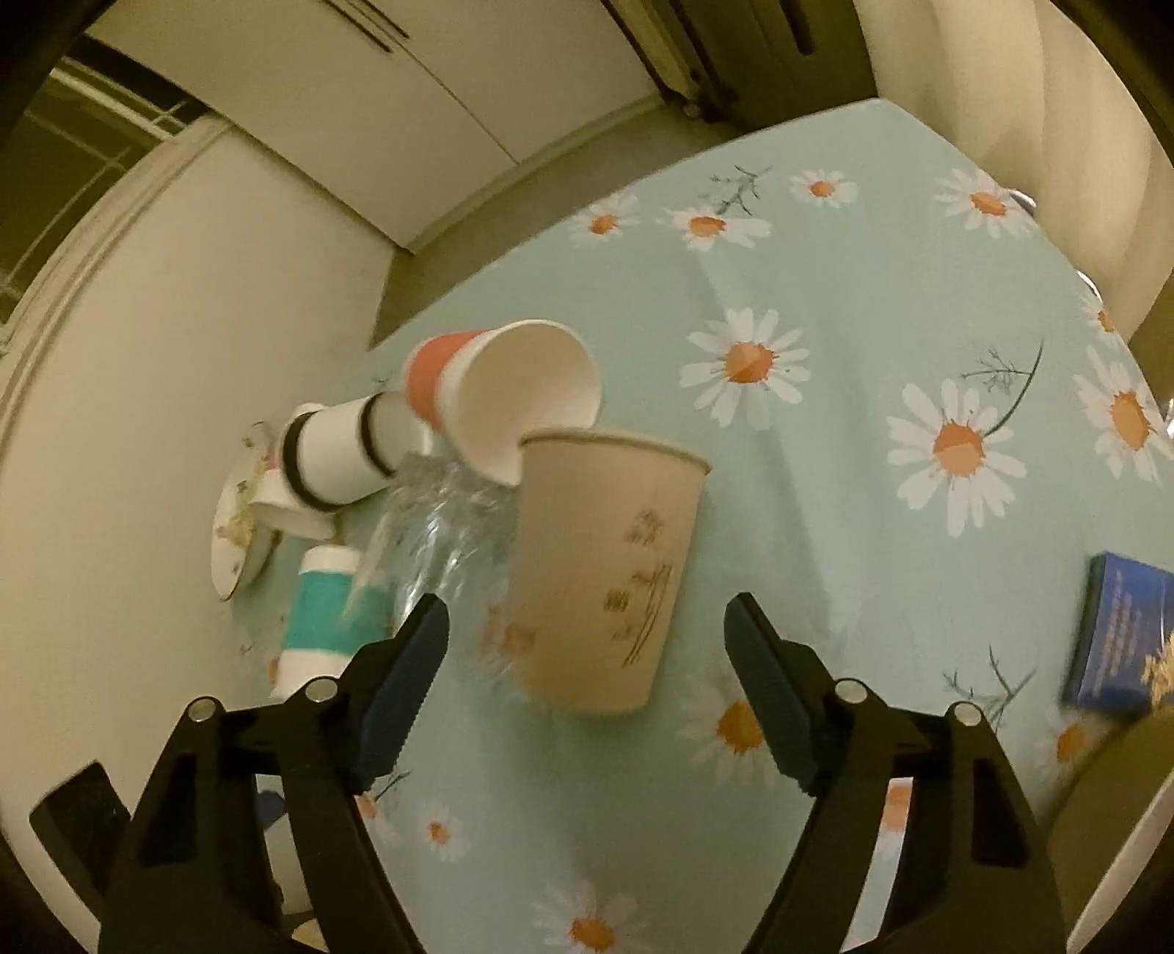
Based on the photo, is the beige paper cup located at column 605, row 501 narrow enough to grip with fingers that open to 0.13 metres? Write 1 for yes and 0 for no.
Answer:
1
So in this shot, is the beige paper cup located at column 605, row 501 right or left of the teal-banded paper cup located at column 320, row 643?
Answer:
right
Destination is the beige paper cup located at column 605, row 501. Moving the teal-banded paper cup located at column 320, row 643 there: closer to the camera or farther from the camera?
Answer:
closer
